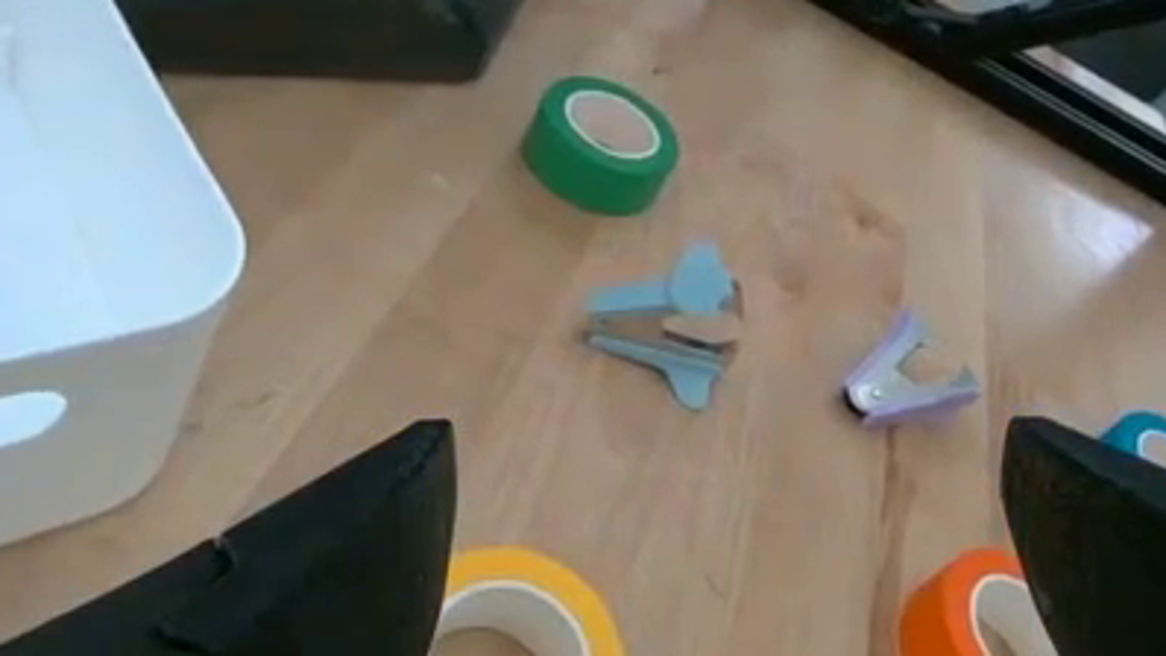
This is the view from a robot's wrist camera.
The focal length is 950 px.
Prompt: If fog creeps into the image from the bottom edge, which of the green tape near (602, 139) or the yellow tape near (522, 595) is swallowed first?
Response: the yellow tape

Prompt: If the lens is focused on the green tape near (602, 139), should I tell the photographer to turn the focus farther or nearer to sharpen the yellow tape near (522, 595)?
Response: nearer

